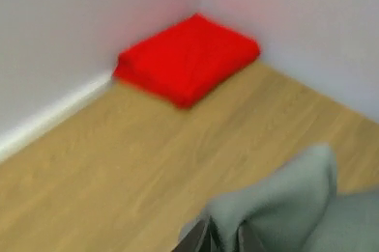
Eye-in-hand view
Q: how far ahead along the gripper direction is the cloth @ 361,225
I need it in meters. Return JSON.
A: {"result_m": 0.012}
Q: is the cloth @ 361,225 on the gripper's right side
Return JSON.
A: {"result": true}
